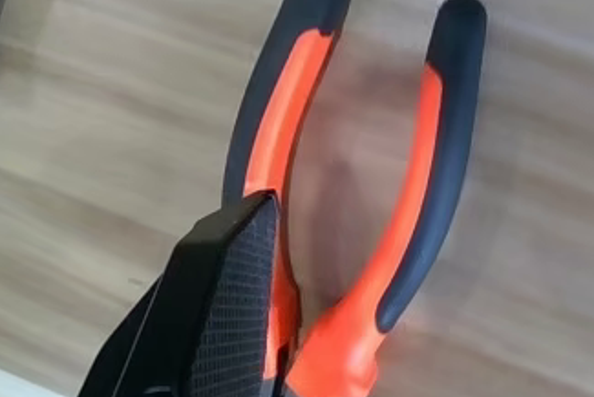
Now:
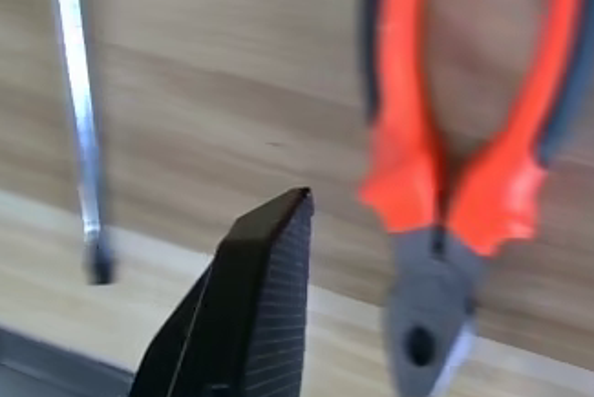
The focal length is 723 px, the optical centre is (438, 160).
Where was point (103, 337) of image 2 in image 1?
out of view
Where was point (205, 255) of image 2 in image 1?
[38, 386]
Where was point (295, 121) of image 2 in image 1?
[153, 259]
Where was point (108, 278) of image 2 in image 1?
out of view
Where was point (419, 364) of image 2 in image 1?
out of view
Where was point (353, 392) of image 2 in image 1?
out of view
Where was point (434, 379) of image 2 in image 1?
out of view
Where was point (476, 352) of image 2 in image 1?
out of view
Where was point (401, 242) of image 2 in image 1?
hidden
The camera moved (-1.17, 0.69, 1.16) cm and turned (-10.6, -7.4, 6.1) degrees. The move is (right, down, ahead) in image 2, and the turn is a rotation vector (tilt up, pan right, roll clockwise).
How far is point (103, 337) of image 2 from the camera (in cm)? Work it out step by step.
Same point in image 1: out of view, so can't triangulate
Depth by eye ≈ 23.7 cm
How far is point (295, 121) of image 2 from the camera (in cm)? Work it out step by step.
Same point in image 1: (153, 259)
Lens distortion: small
With the camera's turn undone = (153, 259) rotated by (10.6, 7.4, -6.1) degrees = (263, 147)
Shift in x = 263 − 295 = -32 px
Pixels from centre = 263 − 438 = -175 px
Depth = (focal length × move right − pixels from centre × move ahead) ÷ shift = (723 × (-1.17) − (-175) × 1.16) ÷ (-32) = (-845.91 − (-203)) ÷ (-32) = -642.91 ÷ (-32) = 20.1 cm
